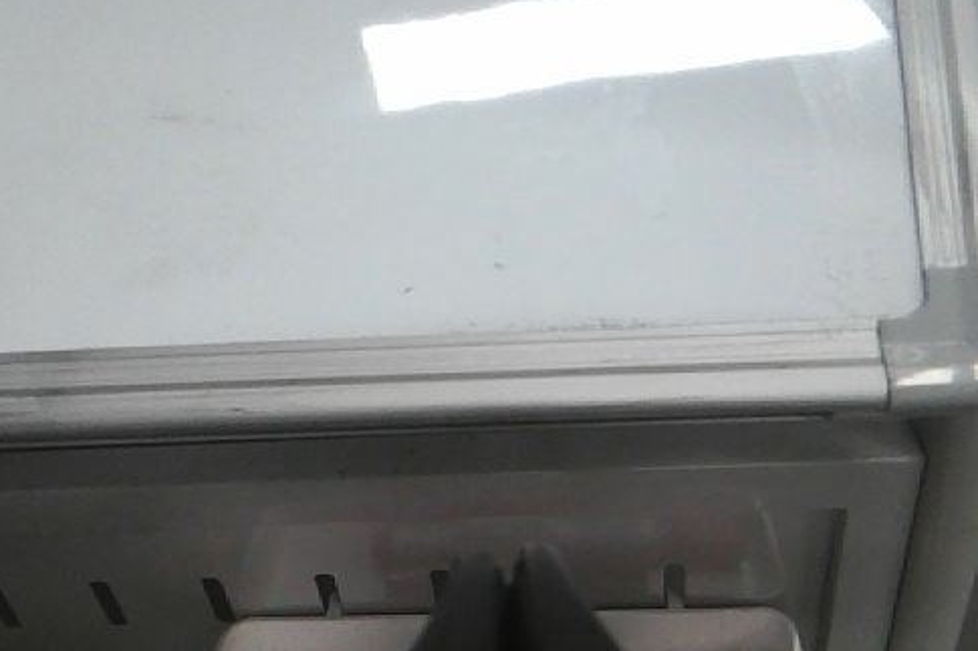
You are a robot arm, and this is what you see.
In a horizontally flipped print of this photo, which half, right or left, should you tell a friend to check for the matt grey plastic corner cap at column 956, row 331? left
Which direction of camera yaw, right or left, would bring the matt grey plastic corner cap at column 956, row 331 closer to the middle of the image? right
